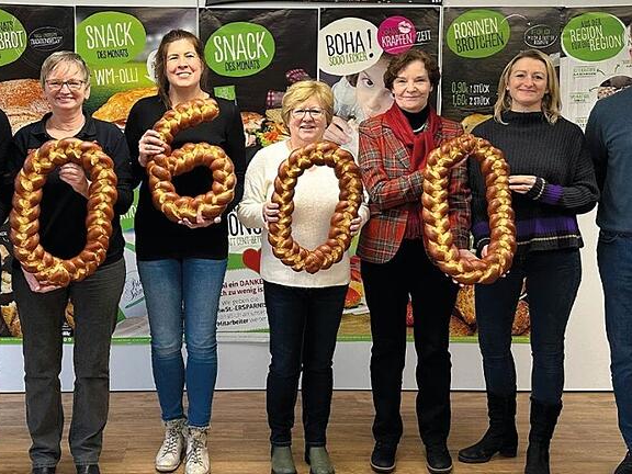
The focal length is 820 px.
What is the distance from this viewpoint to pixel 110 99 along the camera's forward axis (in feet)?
15.0

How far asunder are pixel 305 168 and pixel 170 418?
1301 millimetres

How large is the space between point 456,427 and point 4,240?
8.72ft

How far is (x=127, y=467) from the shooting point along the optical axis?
3600 mm

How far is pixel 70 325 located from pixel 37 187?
6.17 feet

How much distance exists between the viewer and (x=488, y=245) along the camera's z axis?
10.7 feet

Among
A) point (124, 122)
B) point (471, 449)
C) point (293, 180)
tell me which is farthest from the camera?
point (124, 122)

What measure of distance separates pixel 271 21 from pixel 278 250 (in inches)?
77.2

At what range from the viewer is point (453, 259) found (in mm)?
3127

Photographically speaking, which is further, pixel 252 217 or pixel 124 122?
pixel 124 122

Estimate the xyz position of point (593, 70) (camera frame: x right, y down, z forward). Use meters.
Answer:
(1.58, -0.95, 4.75)

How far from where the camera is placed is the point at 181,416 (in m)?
3.64

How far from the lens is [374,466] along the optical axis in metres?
3.58

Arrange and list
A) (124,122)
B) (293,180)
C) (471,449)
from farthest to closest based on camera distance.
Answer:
1. (124,122)
2. (471,449)
3. (293,180)

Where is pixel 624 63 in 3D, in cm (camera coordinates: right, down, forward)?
(175, -99, 474)

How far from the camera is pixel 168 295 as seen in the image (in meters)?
3.35

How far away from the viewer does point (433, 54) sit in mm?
4691

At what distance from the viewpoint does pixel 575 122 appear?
4.79m

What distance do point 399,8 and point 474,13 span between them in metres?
0.43

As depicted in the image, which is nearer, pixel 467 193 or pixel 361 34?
pixel 467 193

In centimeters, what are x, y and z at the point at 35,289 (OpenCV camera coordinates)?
(-104, 19, 301)

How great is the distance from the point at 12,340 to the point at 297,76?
2239 mm

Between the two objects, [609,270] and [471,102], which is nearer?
[609,270]
